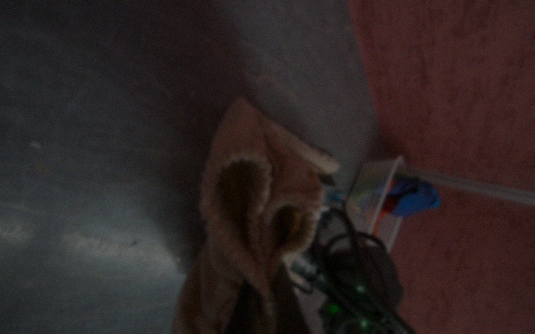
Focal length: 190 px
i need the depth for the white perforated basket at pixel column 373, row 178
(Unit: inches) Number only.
22.8
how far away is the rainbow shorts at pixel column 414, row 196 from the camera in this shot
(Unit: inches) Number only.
20.4
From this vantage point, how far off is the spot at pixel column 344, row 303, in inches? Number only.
9.5
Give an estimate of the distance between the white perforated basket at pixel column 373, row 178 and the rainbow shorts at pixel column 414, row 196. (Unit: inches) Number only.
4.2
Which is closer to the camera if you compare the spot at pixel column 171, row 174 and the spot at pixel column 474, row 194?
spot at pixel column 171, row 174
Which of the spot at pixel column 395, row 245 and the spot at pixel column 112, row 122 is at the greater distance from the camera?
spot at pixel column 395, row 245
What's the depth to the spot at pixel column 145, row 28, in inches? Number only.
7.5
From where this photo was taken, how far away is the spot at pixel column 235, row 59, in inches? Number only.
10.3
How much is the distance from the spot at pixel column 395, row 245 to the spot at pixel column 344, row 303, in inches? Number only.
28.7
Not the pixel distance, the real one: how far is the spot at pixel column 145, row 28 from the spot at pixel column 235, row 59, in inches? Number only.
4.3
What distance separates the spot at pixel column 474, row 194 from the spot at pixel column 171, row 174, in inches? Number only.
41.4
